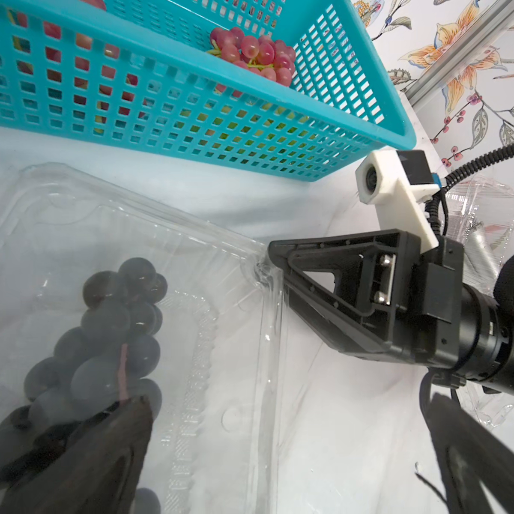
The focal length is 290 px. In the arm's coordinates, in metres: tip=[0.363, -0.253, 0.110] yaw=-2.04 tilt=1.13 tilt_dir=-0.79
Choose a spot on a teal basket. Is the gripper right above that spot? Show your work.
Teal basket: at (118, 82)
Spot straight below the gripper: (193, 426)
Offset right in the picture ~ -0.087 m
Offset up in the picture ~ 0.139 m
Picture right, in the arm's axes = (cos(yaw), sin(yaw)) = (cos(-2.04), sin(-2.04)) = (-0.452, -0.892)
Picture up, in the arm's axes = (-sin(yaw), cos(yaw)) = (0.892, -0.452)
Move = offset right * picture right + offset up * picture up = -0.087 * (-0.452, -0.892) + 0.139 * (0.892, -0.452) = (0.163, 0.015) m
Goal = tip + move = (0.363, -0.253) + (0.163, 0.015) = (0.526, -0.238) m
Distance to move = sqrt(0.163**2 + 0.015**2) = 0.164 m
Lined up (within 0.02 m)? 0.164 >= 0.02, so no
